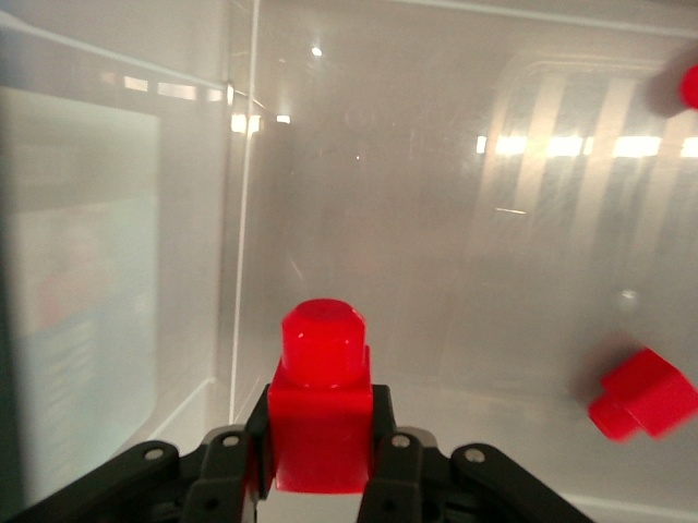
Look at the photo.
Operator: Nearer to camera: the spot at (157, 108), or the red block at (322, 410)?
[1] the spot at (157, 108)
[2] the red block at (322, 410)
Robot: [2] the red block at (322, 410)
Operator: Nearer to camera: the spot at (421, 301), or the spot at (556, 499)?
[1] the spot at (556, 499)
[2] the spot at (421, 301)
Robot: [1] the spot at (556, 499)
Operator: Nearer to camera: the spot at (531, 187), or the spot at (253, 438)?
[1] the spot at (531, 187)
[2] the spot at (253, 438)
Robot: [2] the spot at (253, 438)
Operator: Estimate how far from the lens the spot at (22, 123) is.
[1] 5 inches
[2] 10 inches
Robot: [2] 10 inches
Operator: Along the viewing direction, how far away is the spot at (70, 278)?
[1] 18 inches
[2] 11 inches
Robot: [2] 11 inches
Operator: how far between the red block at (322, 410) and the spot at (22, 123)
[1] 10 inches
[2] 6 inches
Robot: [1] 10 inches
